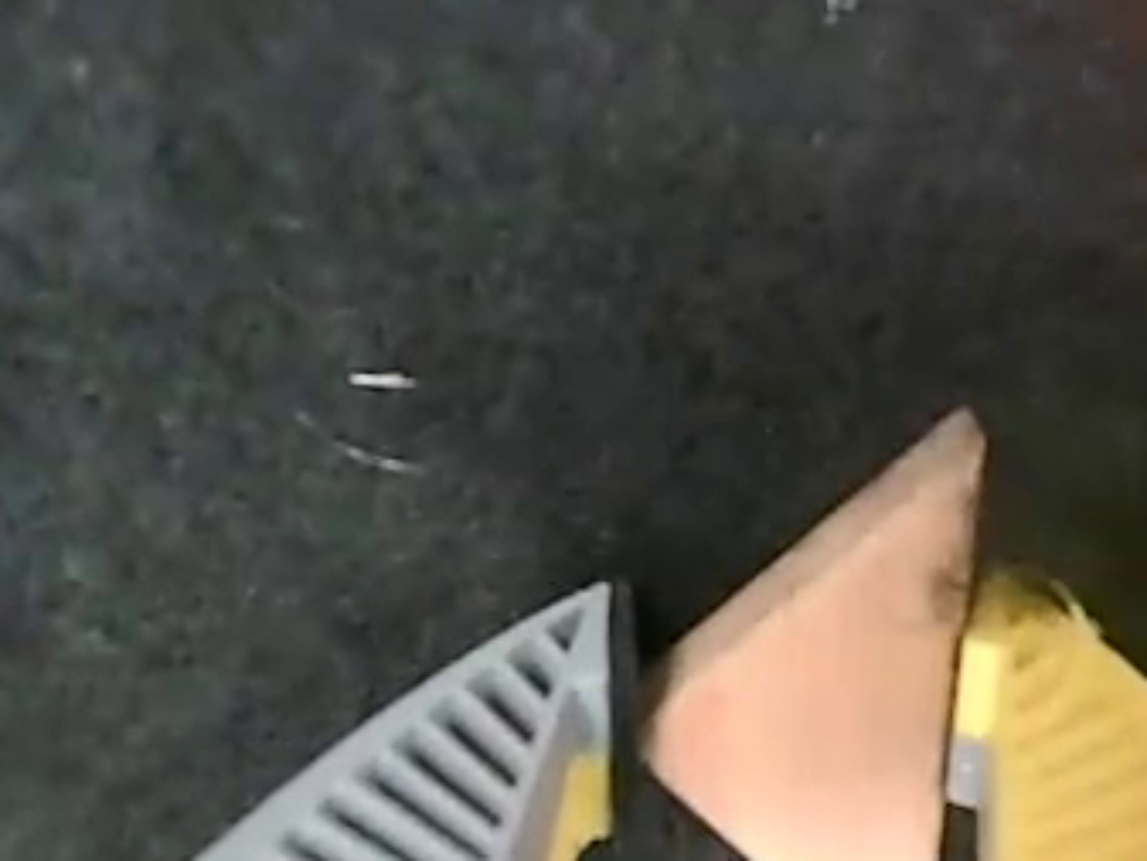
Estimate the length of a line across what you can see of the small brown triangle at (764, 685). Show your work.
Actual span ≈ 2.1 cm
Edges: (666, 674), (947, 708)
Apparent span = √((947 - 666)² + (708 - 674)²) = 283 px
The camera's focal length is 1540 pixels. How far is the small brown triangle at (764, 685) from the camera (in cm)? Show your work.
Distance = focal length × actual span / apparent span = 1540 × 2.1 / 283 = 11.4 cm
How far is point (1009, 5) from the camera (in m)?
0.104
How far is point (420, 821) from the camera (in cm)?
9.8
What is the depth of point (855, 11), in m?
0.104
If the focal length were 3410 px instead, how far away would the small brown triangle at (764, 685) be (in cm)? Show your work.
Distance = focal length × actual span / apparent span = 3410 × 2.1 / 283 = 25.3 cm
